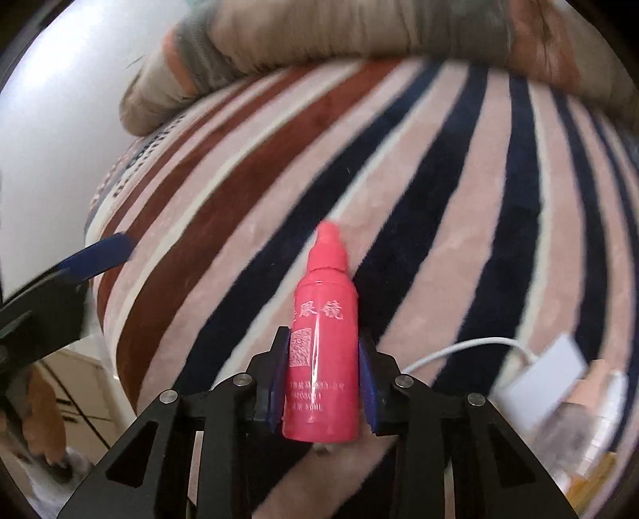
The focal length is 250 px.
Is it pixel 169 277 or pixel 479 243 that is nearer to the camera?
pixel 479 243

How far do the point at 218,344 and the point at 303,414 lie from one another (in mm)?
94

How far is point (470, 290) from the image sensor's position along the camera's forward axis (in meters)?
0.123

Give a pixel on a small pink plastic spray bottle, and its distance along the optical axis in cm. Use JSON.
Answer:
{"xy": [324, 351], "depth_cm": 10.1}

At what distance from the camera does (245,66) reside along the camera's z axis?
1.299 ft

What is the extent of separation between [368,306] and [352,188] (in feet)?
0.315

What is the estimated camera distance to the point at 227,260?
0.188 metres

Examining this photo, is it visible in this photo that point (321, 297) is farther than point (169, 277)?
No

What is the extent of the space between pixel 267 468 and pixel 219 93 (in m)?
0.736

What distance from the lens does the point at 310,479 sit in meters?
0.101

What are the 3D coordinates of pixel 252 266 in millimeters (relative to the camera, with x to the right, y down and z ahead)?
(-49, -4, 177)

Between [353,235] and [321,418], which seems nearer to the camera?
[321,418]

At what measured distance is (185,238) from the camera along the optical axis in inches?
8.72

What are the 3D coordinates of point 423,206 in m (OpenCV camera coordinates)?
(0.073, -0.046, 0.157)

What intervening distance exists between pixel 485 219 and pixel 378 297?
3.68 inches

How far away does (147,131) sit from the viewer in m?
0.538

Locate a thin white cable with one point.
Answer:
(459,347)

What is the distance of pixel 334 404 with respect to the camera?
0.089 metres

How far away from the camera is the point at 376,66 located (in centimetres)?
30.5

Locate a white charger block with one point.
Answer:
[547,371]
